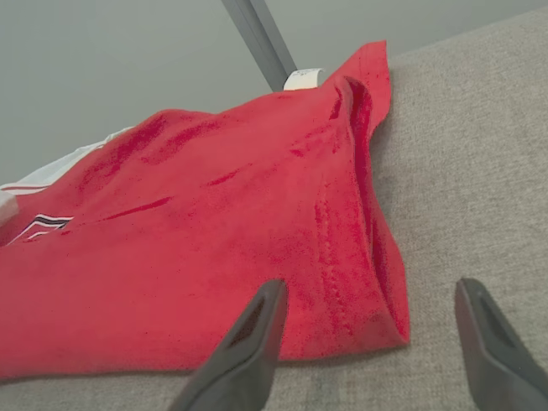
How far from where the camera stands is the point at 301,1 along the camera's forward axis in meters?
0.563

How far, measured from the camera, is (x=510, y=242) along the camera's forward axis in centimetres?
11.9

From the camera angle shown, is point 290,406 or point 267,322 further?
point 290,406

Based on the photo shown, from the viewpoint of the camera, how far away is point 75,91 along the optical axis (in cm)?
75.1

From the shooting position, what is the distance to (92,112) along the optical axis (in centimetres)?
77.2

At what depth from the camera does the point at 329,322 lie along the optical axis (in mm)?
118

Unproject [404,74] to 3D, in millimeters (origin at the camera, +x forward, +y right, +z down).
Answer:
(258, 81, -82)

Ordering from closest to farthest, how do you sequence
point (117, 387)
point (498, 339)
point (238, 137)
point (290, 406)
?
1. point (498, 339)
2. point (290, 406)
3. point (117, 387)
4. point (238, 137)

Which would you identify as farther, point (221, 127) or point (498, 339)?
point (221, 127)

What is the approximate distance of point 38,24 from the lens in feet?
2.271

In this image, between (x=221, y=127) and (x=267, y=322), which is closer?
(x=267, y=322)

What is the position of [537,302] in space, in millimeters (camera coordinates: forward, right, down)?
(100, 72, 26)

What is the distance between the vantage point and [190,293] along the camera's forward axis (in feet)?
0.528

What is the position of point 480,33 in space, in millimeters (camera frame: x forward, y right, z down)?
(273, 140, -118)

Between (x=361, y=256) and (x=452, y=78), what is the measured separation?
15.1 cm

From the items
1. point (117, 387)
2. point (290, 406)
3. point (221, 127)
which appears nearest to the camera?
point (290, 406)

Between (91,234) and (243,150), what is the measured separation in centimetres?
8.9

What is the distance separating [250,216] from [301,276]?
4.6 cm

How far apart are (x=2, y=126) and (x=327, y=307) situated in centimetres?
87.0

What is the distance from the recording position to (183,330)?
0.482ft

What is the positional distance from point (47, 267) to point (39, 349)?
0.056 metres

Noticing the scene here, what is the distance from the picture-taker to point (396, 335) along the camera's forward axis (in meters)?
0.109

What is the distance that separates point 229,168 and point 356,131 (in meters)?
0.086
